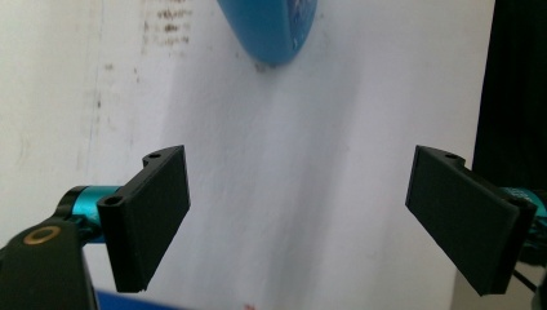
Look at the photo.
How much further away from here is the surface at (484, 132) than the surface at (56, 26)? 7 centimetres.
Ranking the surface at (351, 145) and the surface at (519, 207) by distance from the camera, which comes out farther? The surface at (351, 145).
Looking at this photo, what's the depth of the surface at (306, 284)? 21 centimetres.
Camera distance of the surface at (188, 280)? 22 centimetres.
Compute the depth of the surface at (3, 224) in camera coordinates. 24 centimetres.
